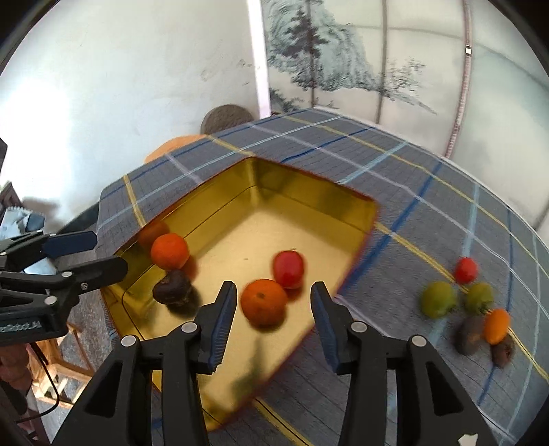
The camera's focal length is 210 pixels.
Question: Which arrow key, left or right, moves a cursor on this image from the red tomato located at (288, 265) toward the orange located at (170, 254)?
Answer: left

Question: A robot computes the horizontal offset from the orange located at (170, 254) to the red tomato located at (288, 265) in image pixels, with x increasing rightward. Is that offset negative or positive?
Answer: positive

